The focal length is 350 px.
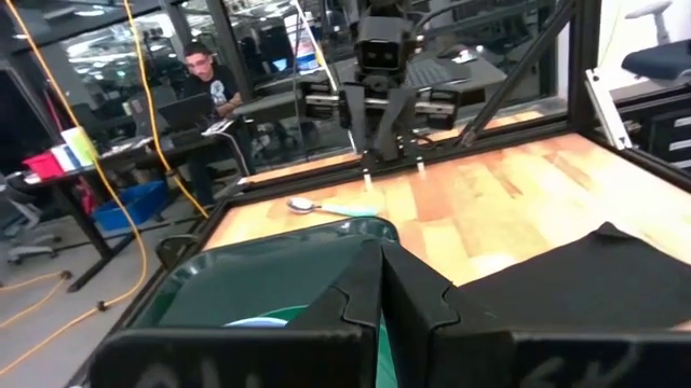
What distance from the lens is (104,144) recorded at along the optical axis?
232.0 centimetres

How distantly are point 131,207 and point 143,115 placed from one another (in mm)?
799

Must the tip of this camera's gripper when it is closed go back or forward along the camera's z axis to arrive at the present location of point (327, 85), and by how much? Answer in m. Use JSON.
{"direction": "forward", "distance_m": 0.313}

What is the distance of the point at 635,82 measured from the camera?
2.10 m

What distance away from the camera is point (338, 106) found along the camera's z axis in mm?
422

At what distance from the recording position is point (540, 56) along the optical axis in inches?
23.62

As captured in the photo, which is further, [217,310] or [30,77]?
[30,77]

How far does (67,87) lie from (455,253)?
417.7cm

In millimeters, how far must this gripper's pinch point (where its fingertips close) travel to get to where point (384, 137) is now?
274

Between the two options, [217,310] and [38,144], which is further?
[38,144]

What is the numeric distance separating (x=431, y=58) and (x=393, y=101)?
3.476ft

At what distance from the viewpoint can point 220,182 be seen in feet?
10.69

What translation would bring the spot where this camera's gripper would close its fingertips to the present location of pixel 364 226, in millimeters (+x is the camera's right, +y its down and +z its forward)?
(13, 24, 412)

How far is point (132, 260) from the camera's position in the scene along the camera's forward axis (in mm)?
2581

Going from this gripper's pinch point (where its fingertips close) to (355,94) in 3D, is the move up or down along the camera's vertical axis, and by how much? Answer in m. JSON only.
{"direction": "up", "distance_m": 0.135}

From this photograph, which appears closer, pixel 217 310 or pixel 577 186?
pixel 217 310

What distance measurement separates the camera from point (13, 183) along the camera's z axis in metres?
2.05

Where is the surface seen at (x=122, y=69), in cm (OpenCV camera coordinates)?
(-214.9, -121.9, 328.4)

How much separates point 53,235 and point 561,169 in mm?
4267

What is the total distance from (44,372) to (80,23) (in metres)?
2.98

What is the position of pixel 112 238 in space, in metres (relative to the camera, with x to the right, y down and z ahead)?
(-2.031, 0.354, 2.980)

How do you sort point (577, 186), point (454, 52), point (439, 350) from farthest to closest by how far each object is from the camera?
point (454, 52)
point (577, 186)
point (439, 350)

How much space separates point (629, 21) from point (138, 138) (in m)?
3.19

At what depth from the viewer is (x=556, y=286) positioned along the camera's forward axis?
344 mm

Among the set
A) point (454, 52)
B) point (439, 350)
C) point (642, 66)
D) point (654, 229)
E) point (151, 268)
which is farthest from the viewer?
point (151, 268)

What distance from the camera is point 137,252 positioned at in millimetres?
2668

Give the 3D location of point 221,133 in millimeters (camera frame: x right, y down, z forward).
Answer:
(-679, -346, 1864)
